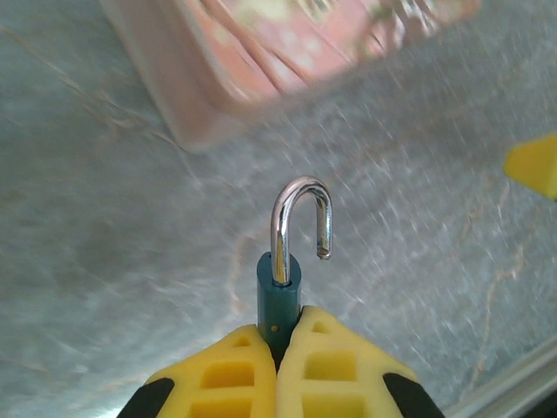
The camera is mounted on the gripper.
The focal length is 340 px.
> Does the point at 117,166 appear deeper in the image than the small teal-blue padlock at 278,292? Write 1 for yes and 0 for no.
1
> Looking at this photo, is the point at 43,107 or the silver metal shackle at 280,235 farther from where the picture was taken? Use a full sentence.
From the camera's viewpoint, the farther of the point at 43,107 and the silver metal shackle at 280,235 is the point at 43,107.
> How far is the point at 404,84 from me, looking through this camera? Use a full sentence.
From the viewpoint of this photo, the point at 404,84 is 28.3cm away.
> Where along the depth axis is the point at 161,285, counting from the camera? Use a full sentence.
The range from the camera to the point at 161,285 is 18.3cm.
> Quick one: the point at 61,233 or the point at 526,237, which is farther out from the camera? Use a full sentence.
Depth comparison of the point at 526,237 and the point at 61,233: the farther is the point at 526,237.
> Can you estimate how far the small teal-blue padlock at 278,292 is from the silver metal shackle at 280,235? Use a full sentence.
Measured in 3D, the distance from the silver metal shackle at 280,235 to the small teal-blue padlock at 278,292 is 1.3cm.
